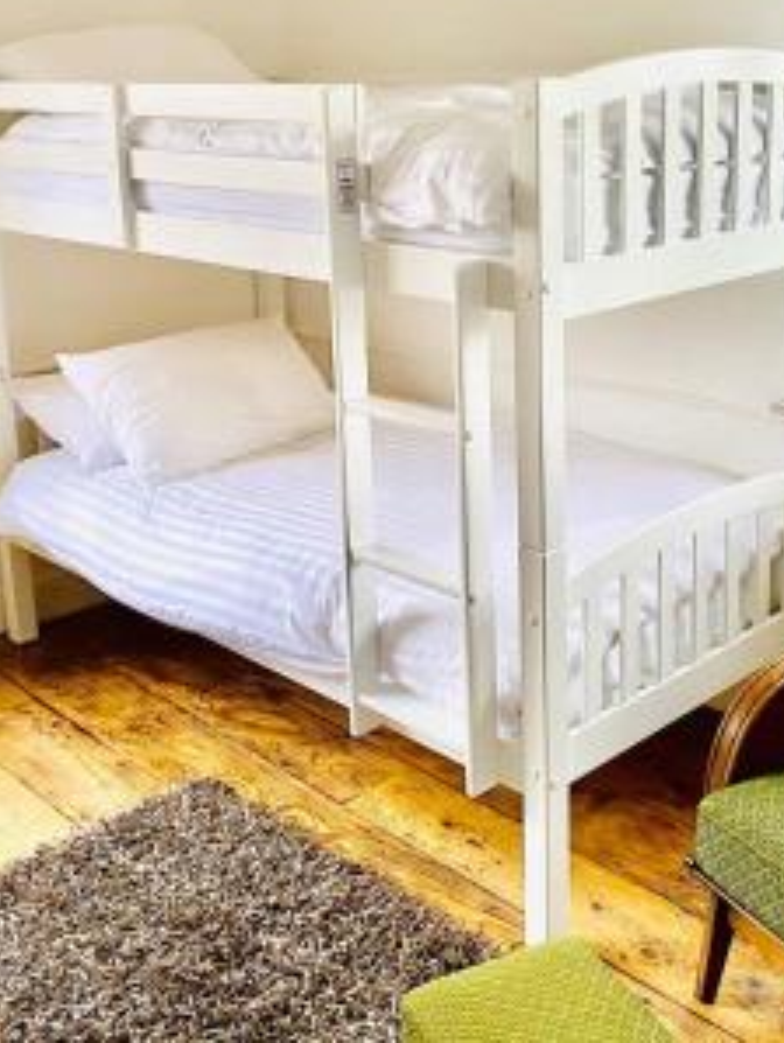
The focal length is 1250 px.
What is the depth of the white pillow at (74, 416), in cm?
319.9
